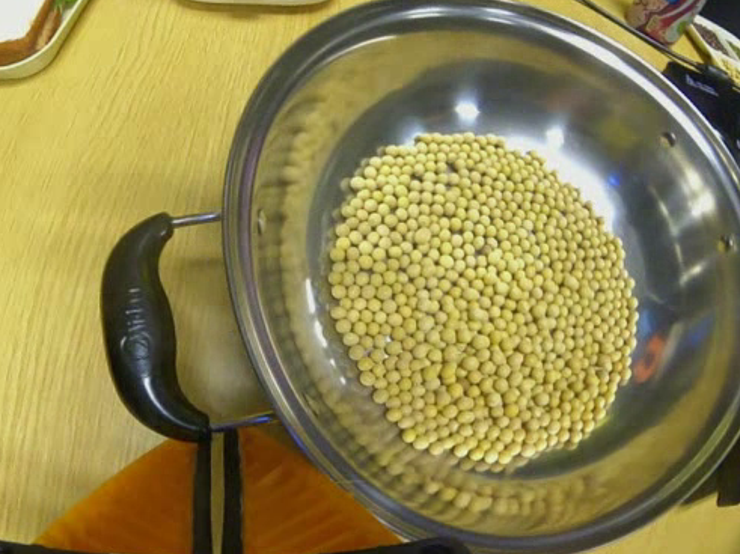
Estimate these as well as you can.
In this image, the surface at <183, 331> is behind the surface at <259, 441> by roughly 5.7 centimeters.
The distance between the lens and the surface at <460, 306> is 22.2 centimeters.
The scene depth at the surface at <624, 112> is 22.8 centimeters.
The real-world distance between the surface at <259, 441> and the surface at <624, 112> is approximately 25.1 centimeters.
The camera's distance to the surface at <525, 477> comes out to 19.1 centimeters.
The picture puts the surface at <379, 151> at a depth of 23.7 centimeters.
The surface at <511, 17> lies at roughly 20.7 centimeters from the camera.
